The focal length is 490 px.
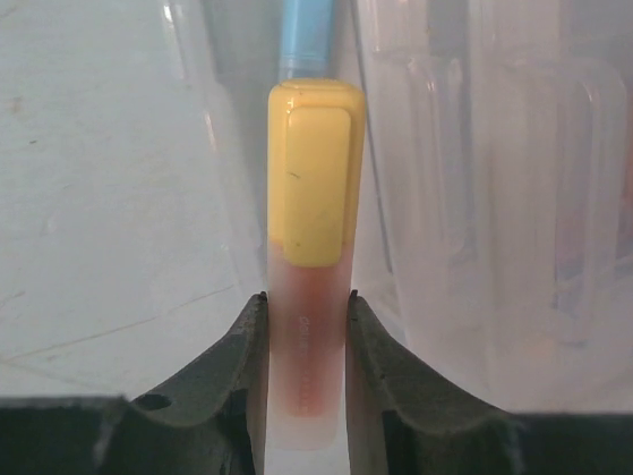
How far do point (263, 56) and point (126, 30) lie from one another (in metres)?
0.064

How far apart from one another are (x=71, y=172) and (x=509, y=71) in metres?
0.193

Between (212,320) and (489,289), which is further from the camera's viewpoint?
(212,320)

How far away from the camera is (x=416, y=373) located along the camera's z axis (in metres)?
0.086

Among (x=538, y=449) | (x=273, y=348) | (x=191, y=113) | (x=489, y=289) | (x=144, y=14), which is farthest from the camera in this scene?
(x=191, y=113)

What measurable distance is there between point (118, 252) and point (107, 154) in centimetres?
5.0

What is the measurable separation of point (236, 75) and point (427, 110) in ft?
0.337

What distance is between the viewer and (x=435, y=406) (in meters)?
0.070

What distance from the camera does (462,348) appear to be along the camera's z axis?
234 millimetres

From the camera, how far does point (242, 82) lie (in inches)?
9.67

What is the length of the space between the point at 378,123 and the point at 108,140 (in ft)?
0.417

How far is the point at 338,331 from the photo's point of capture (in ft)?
0.453

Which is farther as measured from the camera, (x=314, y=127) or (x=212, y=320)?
(x=212, y=320)

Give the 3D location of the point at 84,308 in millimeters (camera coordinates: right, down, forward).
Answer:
(-120, 37, 250)

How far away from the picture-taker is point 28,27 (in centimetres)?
20.5

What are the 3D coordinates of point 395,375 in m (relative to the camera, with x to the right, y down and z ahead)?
(0.014, 0.024, 0.085)

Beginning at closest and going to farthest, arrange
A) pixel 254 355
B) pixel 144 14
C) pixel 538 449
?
pixel 538 449 < pixel 254 355 < pixel 144 14

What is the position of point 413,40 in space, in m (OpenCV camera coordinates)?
(0.037, -0.075, 0.186)

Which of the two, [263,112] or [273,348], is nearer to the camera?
[273,348]

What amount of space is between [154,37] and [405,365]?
0.653 ft

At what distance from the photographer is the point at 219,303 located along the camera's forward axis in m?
0.279

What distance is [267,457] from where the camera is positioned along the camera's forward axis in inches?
13.00

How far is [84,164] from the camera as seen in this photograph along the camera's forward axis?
230 millimetres
